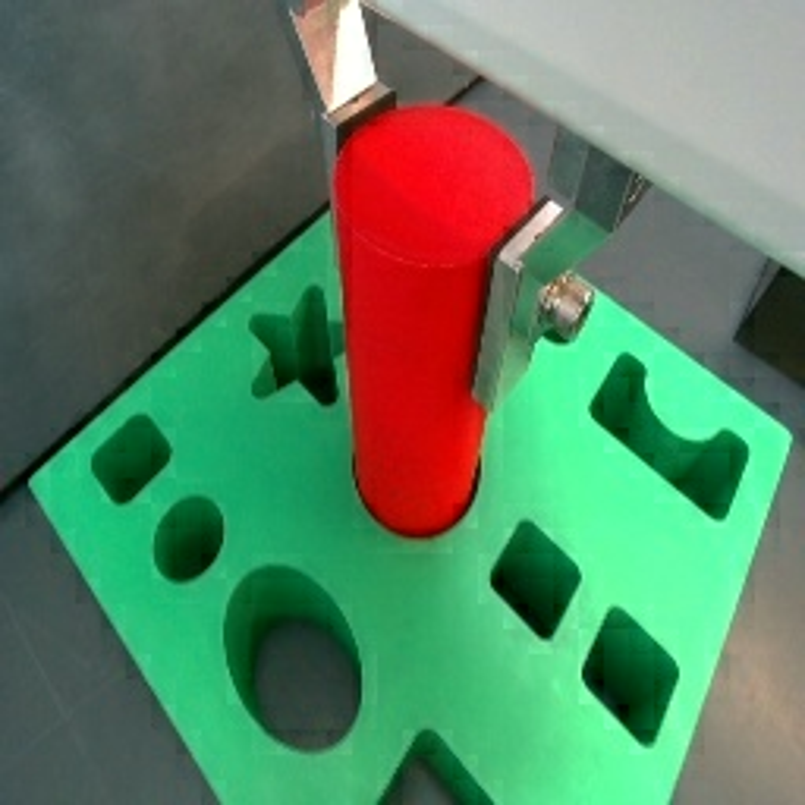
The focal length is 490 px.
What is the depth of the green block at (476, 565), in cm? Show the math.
Actual size ~ 25.9 cm
Endpoints: (64, 450), (724, 635)
Size in the image = sqrt((724 - 64)**2 + (635 - 450)**2) = 685 px
Depth = focal length * actual size / size in the image = 490 * 25.9 / 685 = 18.5 cm
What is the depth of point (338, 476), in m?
0.198
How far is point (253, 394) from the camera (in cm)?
21.7
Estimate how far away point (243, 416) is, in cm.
20.9
